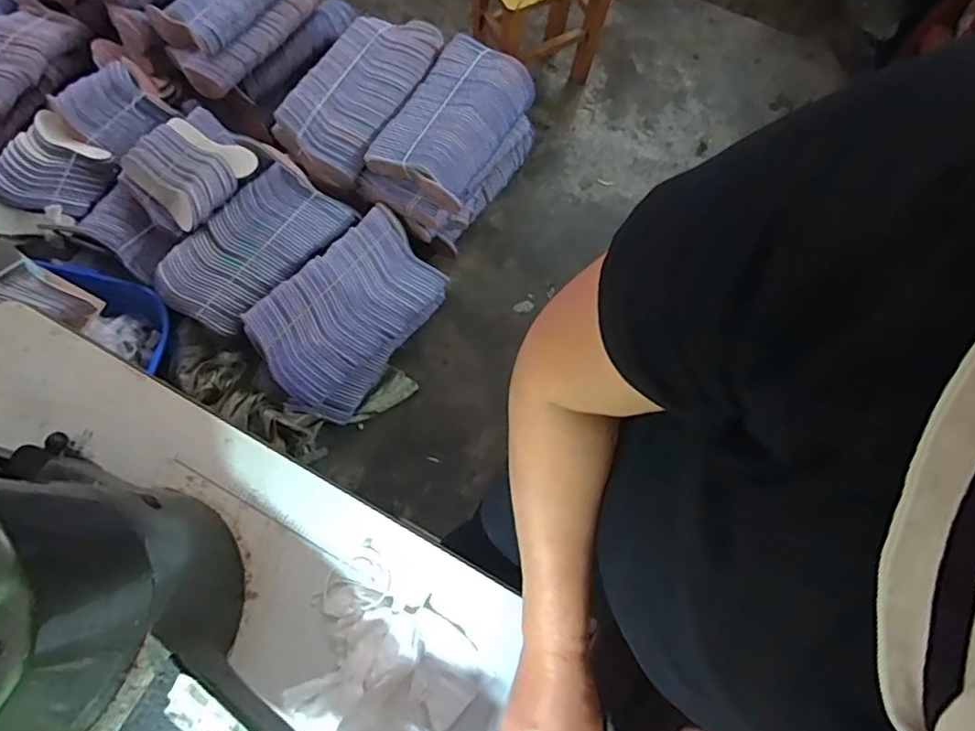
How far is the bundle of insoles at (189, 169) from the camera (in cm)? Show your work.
Edges: (240, 144), (161, 226)
Actual size ≈ 25.6 cm
Apparent size = √((240 - 161)² + (226 - 144)²) = 114 px
Focal length ≈ 590 px
Distance from the camera = focal length × actual size / apparent size = 590 × 25.6 / 114 = 132.5 cm
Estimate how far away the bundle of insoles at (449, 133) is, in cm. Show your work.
Edges: (505, 55), (410, 183)
Actual size ≈ 36.0 cm
Apparent size = √((505 - 410)² + (183 - 55)²) = 159 px
Distance from the camera = focal length × actual size / apparent size = 590 × 36.0 / 159 = 133.6 cm
